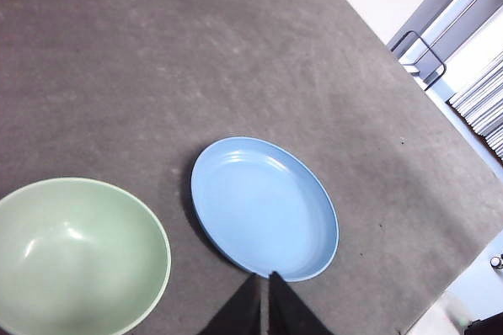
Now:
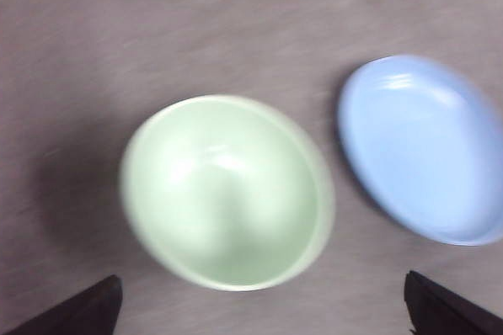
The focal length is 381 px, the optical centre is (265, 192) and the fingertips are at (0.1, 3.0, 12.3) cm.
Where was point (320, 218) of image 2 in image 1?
[168, 273]
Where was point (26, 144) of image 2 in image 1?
out of view
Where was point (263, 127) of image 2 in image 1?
[114, 203]
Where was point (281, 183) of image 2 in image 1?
[134, 248]
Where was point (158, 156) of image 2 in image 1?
[4, 237]
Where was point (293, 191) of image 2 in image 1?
[145, 254]
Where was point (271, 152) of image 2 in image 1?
[123, 223]
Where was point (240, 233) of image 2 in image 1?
[92, 298]
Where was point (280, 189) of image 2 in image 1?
[132, 254]
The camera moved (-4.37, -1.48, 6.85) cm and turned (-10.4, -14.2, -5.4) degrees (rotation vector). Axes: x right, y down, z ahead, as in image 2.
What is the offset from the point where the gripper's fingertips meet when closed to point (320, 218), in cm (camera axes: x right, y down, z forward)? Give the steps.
Same point in image 1: (168, 273)
Lens distortion: small
Corrected for the turn = (168, 273) rotated by (10.4, 14.2, 5.4) degrees = (262, 196)
Parallax in x = 262 - 320 = -58 px
Pixels from centre = 262 - 265 = -3 px
Depth = (focal length * move right - pixels from centre * move ahead) / parallax = (381 * (-4.37) - (-3) * 6.85) / (-58) = (-1664.97 - (-20.55)) / (-58) = -1644.42 / (-58) = 28.4 cm
Right of the camera = (x - centre x) * depth / focal length = (320 - 265) * 28.4 / 381 = 4.1 cm
Down from the camera = (y - centre y) * depth / focal length = (218 - 192) * 28.4 / 381 = 1.9 cm
From the fingertips = (right, down, depth) - fingertips = (4.1, 1.9, 28.4) - (0.1, 3.0, 12.3) = (4.0, -1.1, 16.1) cm
Between the fingers? no
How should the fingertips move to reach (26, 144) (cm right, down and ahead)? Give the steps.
Same point in image 1: out of view, so can't triangulate
Depth by eye ~ 27.4 cm
Right of the camera ~ -17.0 cm
Down from the camera ~ -3.4 cm
From the fingertips = (right, down, depth) - fingertips = (-17.0, -3.4, 27.4) - (0.1, 3.0, 12.3) = (-17.1, -6.4, 15.1) cm
Between the fingers? no
